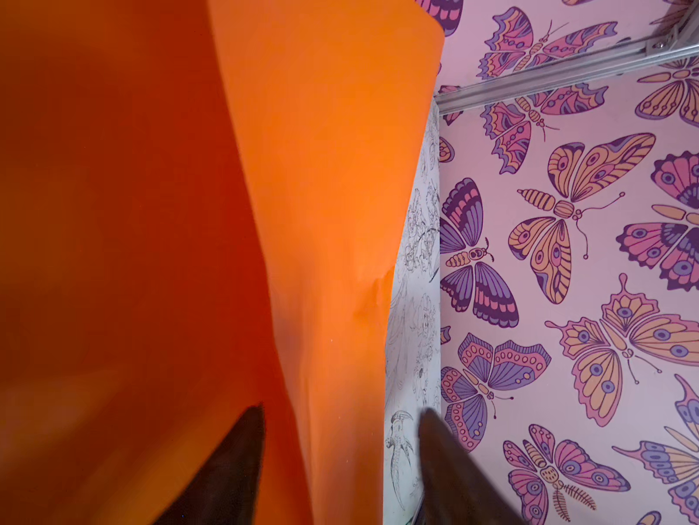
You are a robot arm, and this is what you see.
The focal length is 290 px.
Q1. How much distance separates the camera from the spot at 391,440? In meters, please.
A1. 0.396 meters or so.

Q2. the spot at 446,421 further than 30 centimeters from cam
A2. Yes.

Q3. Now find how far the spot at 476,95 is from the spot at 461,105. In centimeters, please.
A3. It comes to 3.5 centimeters.

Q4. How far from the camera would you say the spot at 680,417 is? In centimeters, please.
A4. The depth is 54.7 centimeters.

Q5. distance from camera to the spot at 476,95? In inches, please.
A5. Somewhere near 26.4 inches.

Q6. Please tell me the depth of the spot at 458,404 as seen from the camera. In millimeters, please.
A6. Estimated at 720 millimeters.

